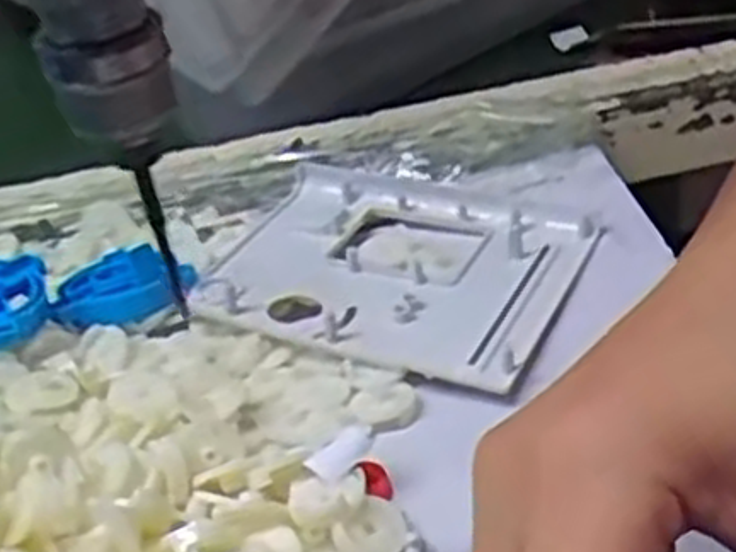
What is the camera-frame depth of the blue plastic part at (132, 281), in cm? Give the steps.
Edges: (65, 326), (190, 266)
Actual size parallel to the image plane ~ 5.5 cm
Size in pixels = sqrt((190 - 65)**2 + (326 - 266)**2) = 139 px
Focal length ~ 1180 px
Distance = focal length * actual size / size in pixels = 1180 * 5.5 / 139 = 46.7 cm
